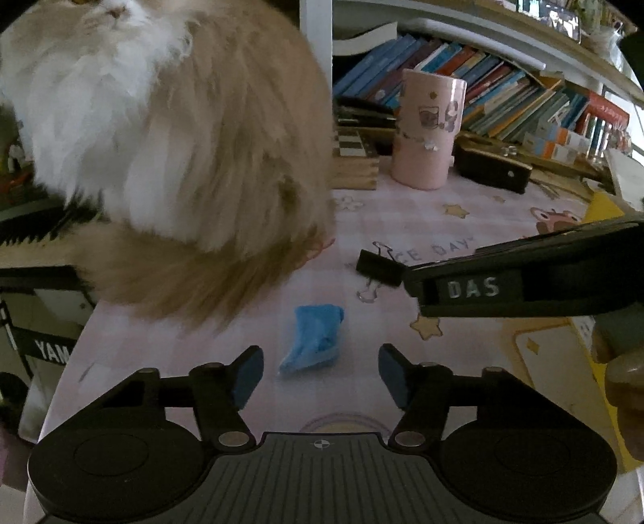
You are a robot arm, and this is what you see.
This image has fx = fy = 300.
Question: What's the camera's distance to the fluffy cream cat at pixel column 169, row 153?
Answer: Roughly 6.5 inches from the viewpoint.

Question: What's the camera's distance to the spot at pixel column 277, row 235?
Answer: Roughly 9.1 inches from the viewpoint.

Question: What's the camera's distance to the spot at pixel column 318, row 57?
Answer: Roughly 14.8 inches from the viewpoint.

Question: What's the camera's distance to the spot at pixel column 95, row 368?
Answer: Roughly 7.1 inches from the viewpoint.

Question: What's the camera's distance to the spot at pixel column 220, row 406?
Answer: Roughly 2.9 inches from the viewpoint.

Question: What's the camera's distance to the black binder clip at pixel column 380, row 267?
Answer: Roughly 10.0 inches from the viewpoint.

